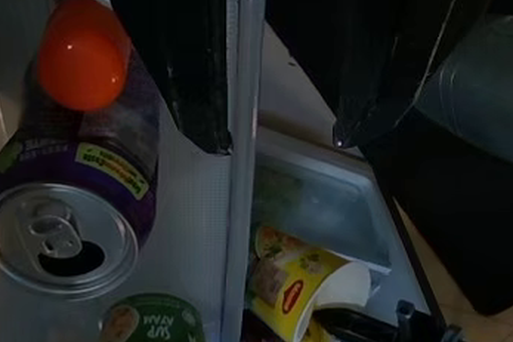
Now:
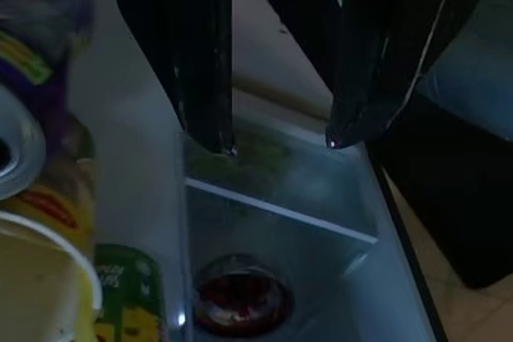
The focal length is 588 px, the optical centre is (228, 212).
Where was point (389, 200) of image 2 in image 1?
[401, 230]
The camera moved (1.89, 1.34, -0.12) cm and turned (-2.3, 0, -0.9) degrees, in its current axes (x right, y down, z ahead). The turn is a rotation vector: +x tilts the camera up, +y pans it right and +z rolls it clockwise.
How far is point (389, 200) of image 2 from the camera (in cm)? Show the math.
In image 1: (401, 230)
Lens distortion: small
Without the rotation = (401, 230) rotated by (2.3, 0, 0.9) degrees = (401, 209)
Disparity in x = 401 - 389 = 12 px
Pixels from centre = 401 - 228 = 173 px
Depth = (focal length * move right - pixels from centre * move ahead) / disparity = (588 * 1.89 - 173 * (-0.12)) / 12 = (1111.32 - (-20.76)) / 12 = 1132.08 / 12 = 94.3 cm
